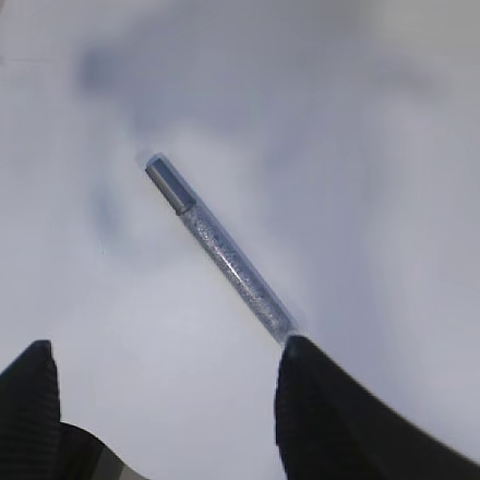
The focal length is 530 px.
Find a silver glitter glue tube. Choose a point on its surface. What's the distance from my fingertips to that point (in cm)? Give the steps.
Where the fingertips would meet: pixel (164, 354), depth ≈ 12.1 cm
Silver glitter glue tube: pixel (200, 220), depth ≈ 29.9 cm
Ahead = object depth - fingertip depth = 29.9 - 12.1 = 17.8 cm
Right of the fingertips ≈ 1.9 cm
Down from the fingertips ≈ -3.7 cm
Total distance = sqrt(ahead^2 + right^2 + down^2) = sqrt(17.8^2 + 1.9^2 + (-3.7)^2) = 18.3 cm
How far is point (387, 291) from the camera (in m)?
0.310
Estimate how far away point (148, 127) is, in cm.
30.3
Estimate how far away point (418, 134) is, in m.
0.294
